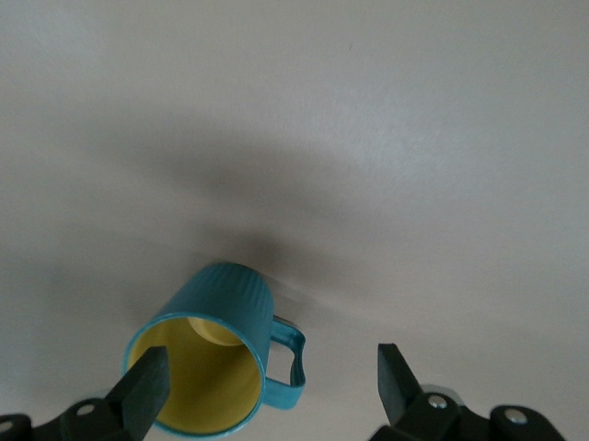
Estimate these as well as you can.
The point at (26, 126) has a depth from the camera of 27.1 centimeters.
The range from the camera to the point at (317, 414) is 31.4 centimeters.
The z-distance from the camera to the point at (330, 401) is 31.1 centimeters.
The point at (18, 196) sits 28.3 centimeters from the camera.
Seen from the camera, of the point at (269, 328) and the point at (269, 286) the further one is the point at (269, 286).
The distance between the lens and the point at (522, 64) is 24.8 centimeters.
